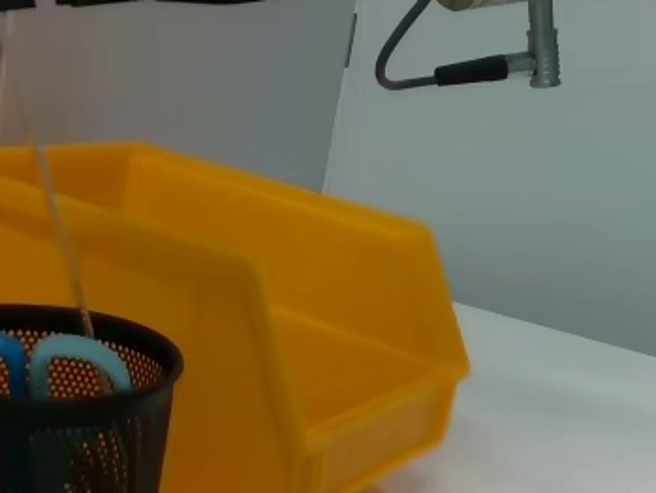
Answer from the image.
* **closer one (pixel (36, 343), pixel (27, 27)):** Pixel (36, 343).
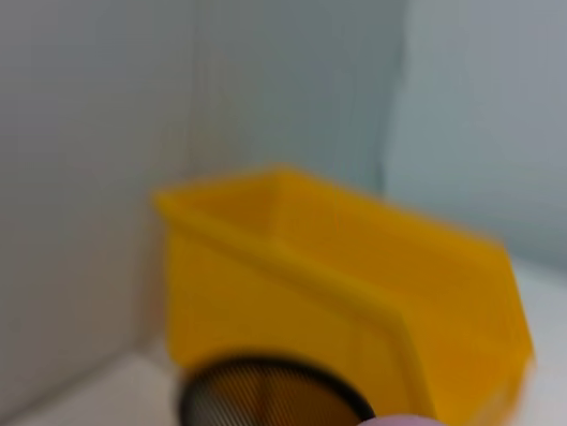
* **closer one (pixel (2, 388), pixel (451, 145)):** Pixel (2, 388).
